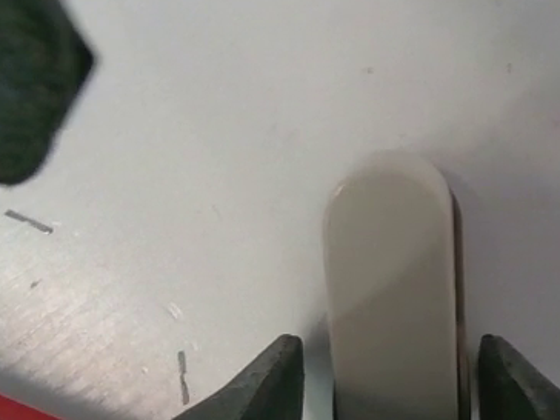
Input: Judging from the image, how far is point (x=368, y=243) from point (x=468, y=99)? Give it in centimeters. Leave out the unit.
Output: 6.0
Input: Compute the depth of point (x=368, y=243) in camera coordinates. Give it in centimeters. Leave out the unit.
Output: 11.1
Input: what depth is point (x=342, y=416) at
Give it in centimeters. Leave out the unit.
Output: 12.0
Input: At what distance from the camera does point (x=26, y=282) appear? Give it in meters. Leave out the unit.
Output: 0.171
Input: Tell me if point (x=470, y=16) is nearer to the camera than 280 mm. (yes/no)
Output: Yes
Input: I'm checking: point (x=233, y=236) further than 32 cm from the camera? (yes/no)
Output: No
